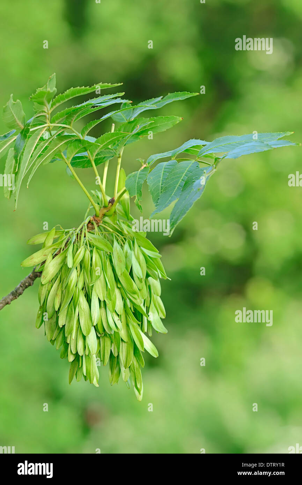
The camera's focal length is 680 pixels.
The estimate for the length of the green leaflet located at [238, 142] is 7.0 centimeters.
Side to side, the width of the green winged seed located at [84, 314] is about 0.9 centimeters.
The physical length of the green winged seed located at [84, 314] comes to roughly 3.5 centimeters.
